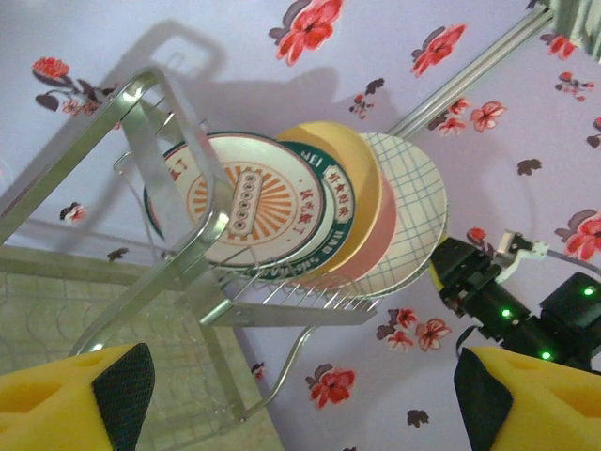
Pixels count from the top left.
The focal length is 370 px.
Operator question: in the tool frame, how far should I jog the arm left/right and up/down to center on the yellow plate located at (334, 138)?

right by 1.3 in, then down by 2.2 in

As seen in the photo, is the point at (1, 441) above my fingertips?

no

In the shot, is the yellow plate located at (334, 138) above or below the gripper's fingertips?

above

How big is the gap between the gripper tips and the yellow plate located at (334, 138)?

15.2 in

